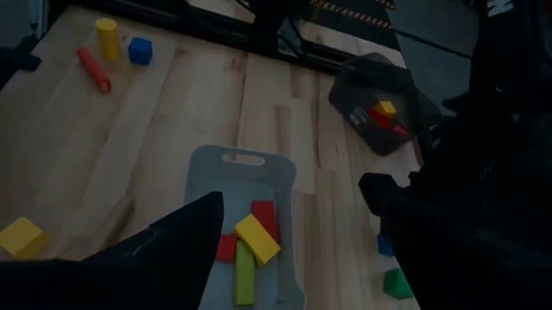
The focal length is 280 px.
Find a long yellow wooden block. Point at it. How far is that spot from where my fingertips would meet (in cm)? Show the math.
Where the fingertips would meet: at (306, 204), depth: about 10.9 cm
Long yellow wooden block: at (252, 232), depth: about 35.5 cm
Ahead = object depth - fingertip depth = 35.5 - 10.9 = 24.6 cm
Right of the fingertips: about -4.4 cm
Down from the fingertips: about 7.9 cm
Total distance = sqrt(ahead^2 + right^2 + down^2) = sqrt(24.6^2 + (-4.4)^2 + 7.9^2) = 26.2 cm
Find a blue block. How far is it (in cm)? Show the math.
Location: (141, 50)
Opposite edges: (137, 64), (143, 39)
Apparent size = sqrt((143 - 137)^2 + (64 - 39)^2) = 26 px
Real size: about 4.3 cm
Depth = focal length * real size / apparent size = 280 * 4.3 / 26 = 46.3 cm
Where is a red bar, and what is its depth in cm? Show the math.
Location: (92, 67)
Opposite edges: (79, 48), (109, 91)
Apparent size = sqrt((109 - 79)^2 + (91 - 48)^2) = 52 px
Real size: about 8.2 cm
Depth = focal length * real size / apparent size = 280 * 8.2 / 52 = 44.2 cm
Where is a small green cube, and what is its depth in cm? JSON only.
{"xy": [398, 289], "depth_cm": 38.5}
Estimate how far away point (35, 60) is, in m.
0.42
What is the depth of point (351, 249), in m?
0.42
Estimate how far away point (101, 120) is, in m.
0.41
